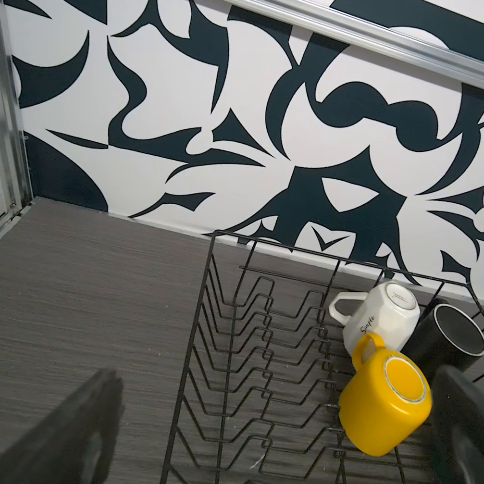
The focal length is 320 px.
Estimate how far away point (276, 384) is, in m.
0.456
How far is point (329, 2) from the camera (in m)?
0.458
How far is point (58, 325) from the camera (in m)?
0.433
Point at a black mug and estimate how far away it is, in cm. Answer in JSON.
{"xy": [449, 340], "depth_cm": 44.5}
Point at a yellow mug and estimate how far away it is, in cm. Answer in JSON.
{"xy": [384, 402], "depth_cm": 35.5}
